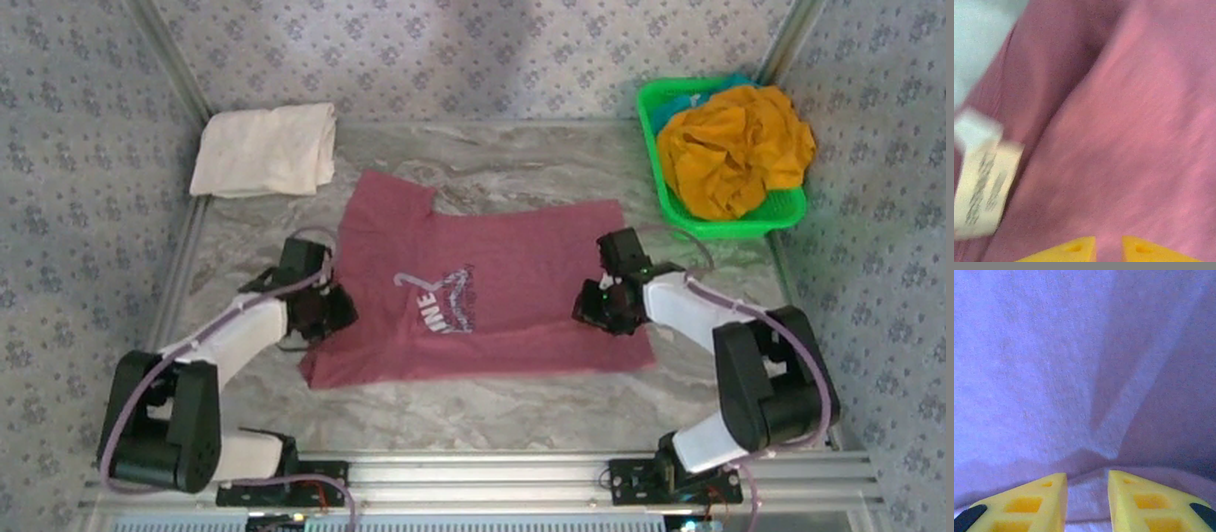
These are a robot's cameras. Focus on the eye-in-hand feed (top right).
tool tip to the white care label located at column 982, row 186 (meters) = 0.051
